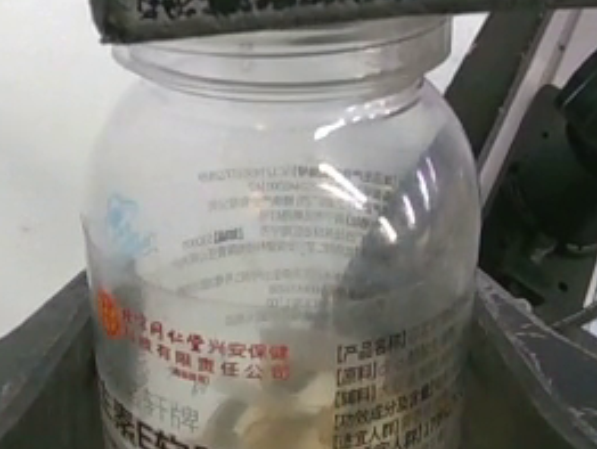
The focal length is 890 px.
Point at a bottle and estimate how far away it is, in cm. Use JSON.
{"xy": [281, 217], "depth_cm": 10.0}
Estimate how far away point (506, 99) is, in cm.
59.1
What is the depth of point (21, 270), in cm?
39.3
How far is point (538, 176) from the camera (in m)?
0.49
